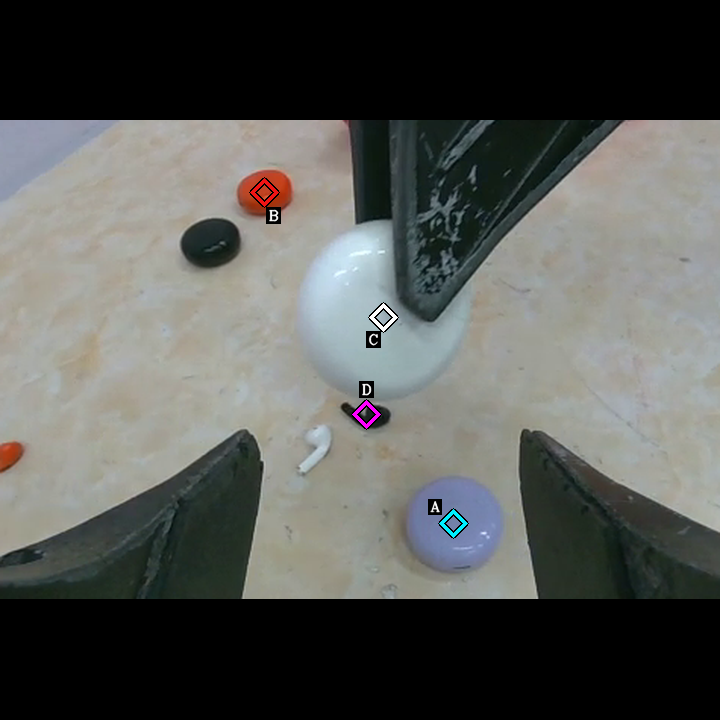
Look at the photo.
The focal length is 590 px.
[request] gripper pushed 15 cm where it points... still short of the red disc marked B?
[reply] yes
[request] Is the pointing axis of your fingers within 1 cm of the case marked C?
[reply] no
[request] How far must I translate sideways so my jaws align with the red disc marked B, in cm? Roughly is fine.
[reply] left by 11 cm
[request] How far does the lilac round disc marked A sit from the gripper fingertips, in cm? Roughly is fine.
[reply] 16 cm
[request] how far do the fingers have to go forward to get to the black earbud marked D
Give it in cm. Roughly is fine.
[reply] 13 cm
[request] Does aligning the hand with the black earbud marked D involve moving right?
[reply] no
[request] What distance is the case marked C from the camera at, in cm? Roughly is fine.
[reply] 15 cm
